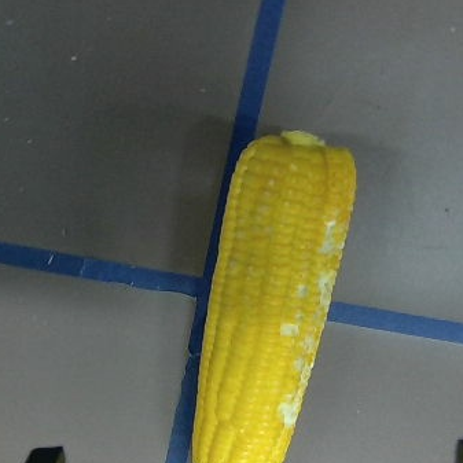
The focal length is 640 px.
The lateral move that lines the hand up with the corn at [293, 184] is 1.9 cm to the right.
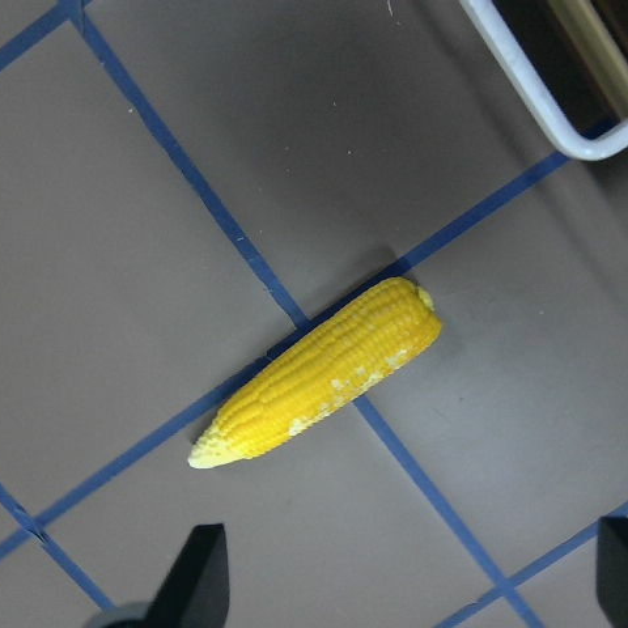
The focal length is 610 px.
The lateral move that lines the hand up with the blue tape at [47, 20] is 19.9 cm to the left.
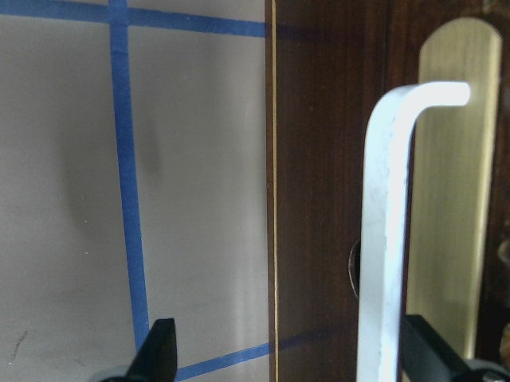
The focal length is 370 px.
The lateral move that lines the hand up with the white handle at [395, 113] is 2.9 cm to the right.
